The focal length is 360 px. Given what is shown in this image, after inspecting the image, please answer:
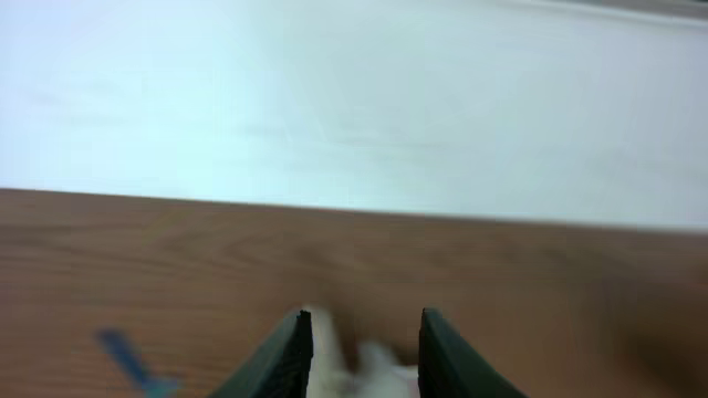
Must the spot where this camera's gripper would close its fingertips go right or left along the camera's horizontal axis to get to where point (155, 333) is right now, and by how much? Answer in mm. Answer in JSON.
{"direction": "left", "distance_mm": 240}

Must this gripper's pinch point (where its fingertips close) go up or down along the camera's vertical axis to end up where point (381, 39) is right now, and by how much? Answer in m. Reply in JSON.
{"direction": "up", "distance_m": 0.236}

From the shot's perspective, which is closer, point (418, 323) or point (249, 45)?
point (249, 45)

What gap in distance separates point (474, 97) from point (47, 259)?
0.628m

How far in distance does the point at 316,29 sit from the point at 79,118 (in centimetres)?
36.2

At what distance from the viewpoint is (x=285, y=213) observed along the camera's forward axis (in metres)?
0.608

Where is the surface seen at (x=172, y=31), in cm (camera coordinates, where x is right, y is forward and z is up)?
(-22.5, 43.3, 20.5)

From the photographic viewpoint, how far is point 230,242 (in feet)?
1.788

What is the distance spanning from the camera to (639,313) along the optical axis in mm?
541

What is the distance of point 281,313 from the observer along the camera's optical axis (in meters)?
0.467

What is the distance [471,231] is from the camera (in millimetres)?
634

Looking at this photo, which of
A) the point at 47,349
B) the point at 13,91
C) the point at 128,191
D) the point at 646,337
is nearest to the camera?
the point at 47,349

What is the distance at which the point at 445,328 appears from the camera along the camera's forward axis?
3.12 inches

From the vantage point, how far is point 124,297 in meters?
0.454

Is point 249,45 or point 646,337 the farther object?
point 646,337

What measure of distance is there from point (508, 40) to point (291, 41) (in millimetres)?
276

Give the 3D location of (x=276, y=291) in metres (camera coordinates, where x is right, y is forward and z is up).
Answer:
(-0.111, 0.491, -0.125)

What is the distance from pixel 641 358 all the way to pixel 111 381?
0.656 m

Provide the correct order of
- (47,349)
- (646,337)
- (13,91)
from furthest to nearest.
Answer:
(646,337)
(13,91)
(47,349)

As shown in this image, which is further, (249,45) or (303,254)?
(303,254)

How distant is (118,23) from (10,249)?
1.122 feet

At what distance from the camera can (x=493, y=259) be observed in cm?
58.9

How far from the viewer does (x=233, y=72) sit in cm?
46.9

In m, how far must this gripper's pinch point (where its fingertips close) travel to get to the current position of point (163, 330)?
0.425

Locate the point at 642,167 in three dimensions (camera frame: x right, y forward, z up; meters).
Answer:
(0.483, 0.602, 0.055)

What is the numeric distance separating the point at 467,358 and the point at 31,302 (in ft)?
1.855

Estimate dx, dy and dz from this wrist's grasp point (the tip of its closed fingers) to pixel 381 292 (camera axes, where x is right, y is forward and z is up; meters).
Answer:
(0.035, 0.416, -0.098)
